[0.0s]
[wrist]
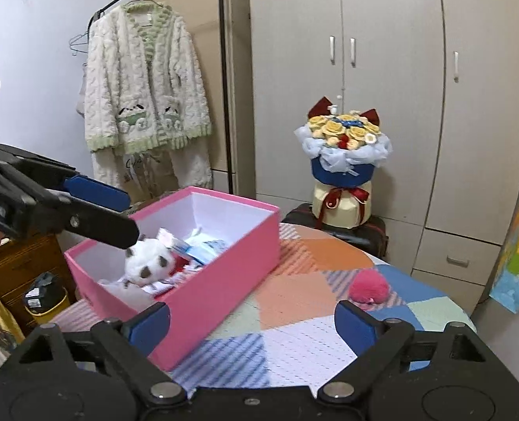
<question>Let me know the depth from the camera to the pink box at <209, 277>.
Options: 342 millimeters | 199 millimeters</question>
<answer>342 millimeters</answer>
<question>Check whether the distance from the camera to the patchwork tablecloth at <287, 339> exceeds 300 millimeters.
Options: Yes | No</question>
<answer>Yes</answer>
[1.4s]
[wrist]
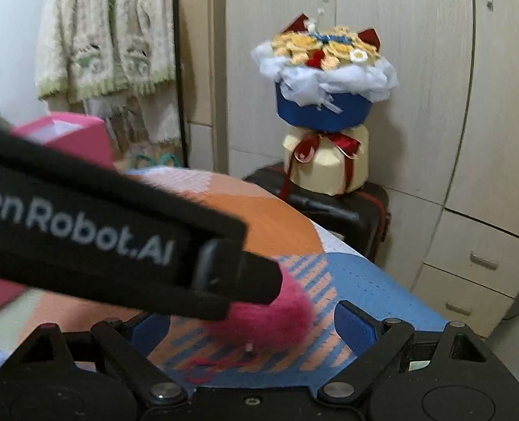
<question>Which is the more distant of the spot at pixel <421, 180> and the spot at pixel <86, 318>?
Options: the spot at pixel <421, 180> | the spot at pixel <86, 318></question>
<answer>the spot at pixel <421, 180></answer>
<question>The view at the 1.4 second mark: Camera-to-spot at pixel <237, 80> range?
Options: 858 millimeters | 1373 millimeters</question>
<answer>858 millimeters</answer>
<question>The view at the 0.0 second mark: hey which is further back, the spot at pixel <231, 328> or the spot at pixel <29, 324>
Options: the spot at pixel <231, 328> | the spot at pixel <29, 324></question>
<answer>the spot at pixel <29, 324></answer>
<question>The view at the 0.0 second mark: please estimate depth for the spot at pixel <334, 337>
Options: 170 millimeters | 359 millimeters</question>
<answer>359 millimeters</answer>
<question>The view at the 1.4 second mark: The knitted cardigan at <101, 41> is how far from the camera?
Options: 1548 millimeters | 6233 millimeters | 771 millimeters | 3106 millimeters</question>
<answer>771 millimeters</answer>
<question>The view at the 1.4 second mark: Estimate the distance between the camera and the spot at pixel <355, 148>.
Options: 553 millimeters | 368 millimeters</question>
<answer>553 millimeters</answer>
